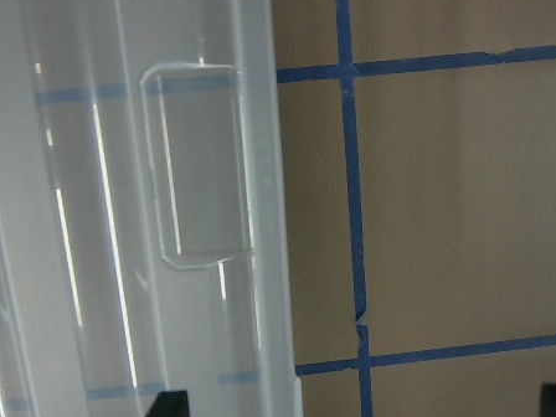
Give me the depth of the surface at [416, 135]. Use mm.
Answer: 427 millimeters.
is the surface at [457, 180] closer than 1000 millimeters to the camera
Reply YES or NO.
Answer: YES.
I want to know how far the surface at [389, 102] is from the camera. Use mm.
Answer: 420 millimeters.
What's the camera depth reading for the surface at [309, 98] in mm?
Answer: 419 millimeters.
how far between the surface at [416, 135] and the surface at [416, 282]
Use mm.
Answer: 119 millimeters.
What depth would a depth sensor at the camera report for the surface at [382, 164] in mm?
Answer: 433 millimeters.
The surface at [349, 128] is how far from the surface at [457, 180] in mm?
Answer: 94 millimeters.
